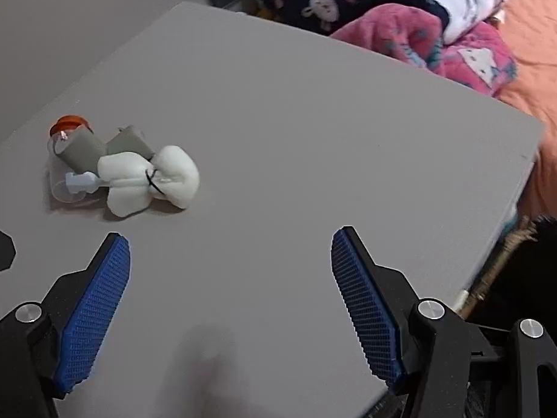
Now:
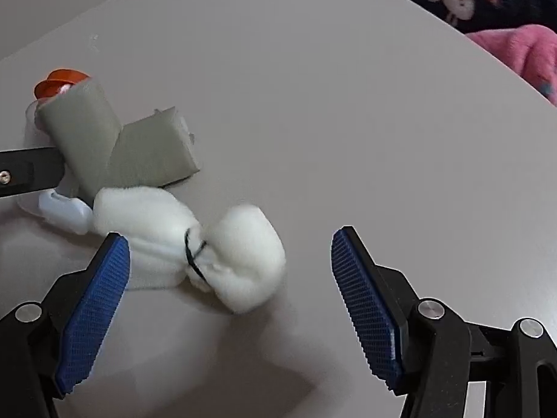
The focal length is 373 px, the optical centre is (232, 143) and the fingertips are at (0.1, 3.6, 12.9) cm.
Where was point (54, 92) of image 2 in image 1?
[61, 129]
